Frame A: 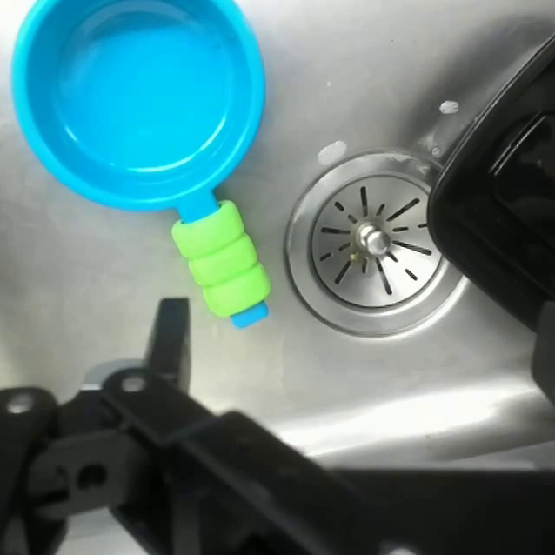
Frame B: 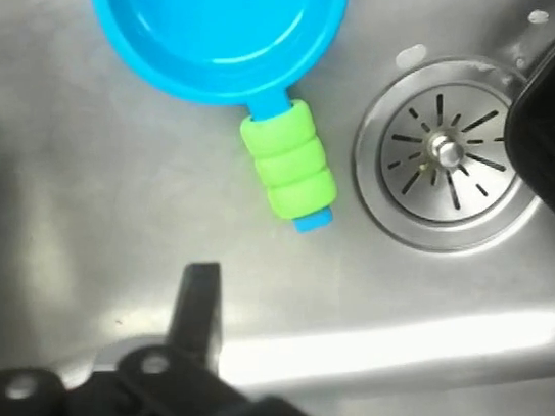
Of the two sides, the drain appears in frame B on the right.
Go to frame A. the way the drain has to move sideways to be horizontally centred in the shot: left.
